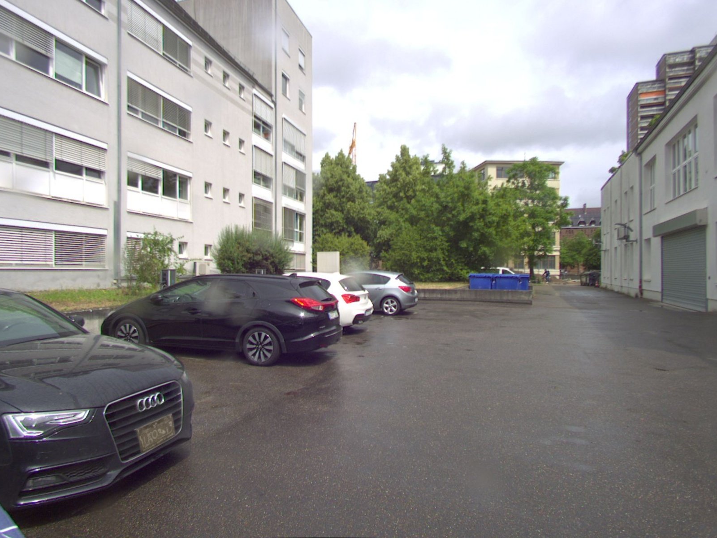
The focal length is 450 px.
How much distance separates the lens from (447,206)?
28050 mm

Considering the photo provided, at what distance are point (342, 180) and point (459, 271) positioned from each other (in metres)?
20.9

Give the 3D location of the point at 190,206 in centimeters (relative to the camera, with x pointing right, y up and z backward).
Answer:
(-799, 286, -2079)

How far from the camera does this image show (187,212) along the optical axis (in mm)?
20726

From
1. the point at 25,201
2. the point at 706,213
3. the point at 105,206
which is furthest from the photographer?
the point at 706,213

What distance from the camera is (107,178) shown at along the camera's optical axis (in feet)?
51.9

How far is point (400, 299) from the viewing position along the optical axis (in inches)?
589

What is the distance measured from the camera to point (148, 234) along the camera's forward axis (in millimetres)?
15533

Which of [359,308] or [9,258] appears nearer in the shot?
[359,308]

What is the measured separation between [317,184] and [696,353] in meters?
39.4

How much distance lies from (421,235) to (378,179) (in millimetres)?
28571

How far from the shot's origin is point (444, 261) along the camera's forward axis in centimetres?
2890

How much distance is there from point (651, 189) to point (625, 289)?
7.85 metres

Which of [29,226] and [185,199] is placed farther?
[185,199]

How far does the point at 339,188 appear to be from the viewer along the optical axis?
45.2 m

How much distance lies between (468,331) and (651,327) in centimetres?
503

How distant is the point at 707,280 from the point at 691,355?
37.4ft

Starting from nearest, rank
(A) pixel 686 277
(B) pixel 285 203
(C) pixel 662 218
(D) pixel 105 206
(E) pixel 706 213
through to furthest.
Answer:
(D) pixel 105 206, (E) pixel 706 213, (A) pixel 686 277, (C) pixel 662 218, (B) pixel 285 203

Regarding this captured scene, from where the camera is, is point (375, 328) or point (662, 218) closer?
point (375, 328)

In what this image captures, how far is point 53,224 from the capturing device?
13.7 metres

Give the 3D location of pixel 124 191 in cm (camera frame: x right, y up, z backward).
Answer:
(-900, 289, -1658)

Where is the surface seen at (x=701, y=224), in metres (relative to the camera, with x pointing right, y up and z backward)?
(12.59, 1.58, -17.42)

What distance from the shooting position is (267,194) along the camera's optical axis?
94.6ft
